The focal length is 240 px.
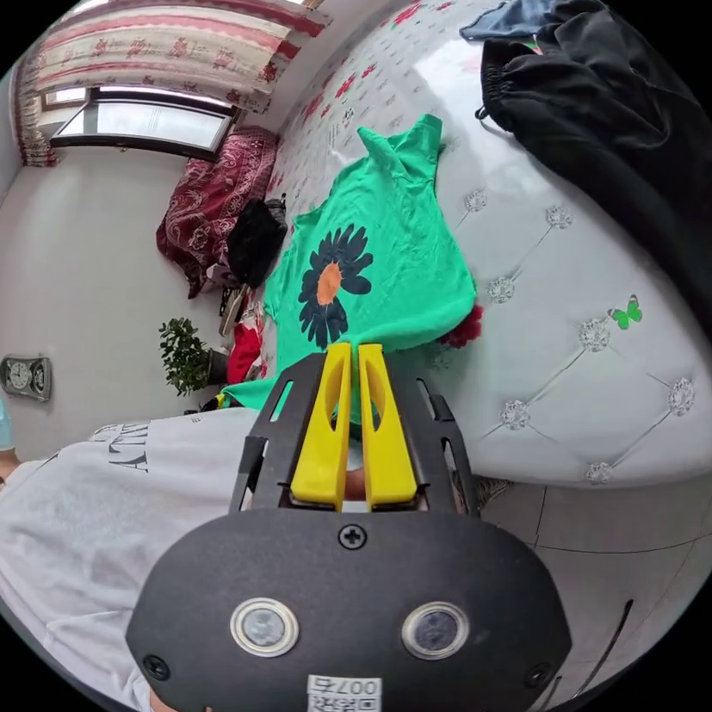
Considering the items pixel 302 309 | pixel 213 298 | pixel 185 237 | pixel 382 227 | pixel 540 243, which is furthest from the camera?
pixel 213 298

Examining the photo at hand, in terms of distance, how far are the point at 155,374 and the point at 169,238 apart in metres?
1.010

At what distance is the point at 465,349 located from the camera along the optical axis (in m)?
0.322

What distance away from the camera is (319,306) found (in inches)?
24.09

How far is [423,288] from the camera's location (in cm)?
37.4

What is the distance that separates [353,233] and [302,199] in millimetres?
523

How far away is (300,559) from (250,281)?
1.252 meters

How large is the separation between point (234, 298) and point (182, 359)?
495mm

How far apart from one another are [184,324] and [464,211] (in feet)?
4.671

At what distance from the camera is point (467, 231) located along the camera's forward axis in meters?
0.322

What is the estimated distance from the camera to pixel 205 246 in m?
1.352

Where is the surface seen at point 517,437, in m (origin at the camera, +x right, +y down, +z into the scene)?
(0.200, 0.100, 0.253)

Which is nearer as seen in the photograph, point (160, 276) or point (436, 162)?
point (436, 162)

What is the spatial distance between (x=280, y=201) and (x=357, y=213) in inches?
30.32

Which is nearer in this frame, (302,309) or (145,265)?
(302,309)

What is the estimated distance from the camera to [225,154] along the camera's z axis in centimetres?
128.8

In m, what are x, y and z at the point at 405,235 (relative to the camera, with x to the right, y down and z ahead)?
(0.093, -0.218, 0.407)

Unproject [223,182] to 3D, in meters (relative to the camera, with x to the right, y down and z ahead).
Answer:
(-0.929, -1.235, 1.298)

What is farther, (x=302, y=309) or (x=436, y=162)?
(x=302, y=309)

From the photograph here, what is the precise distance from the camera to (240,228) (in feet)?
3.122

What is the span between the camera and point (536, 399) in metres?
0.241

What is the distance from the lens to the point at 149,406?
1.360m

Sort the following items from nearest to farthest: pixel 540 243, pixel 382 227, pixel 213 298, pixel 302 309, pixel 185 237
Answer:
pixel 540 243, pixel 382 227, pixel 302 309, pixel 185 237, pixel 213 298
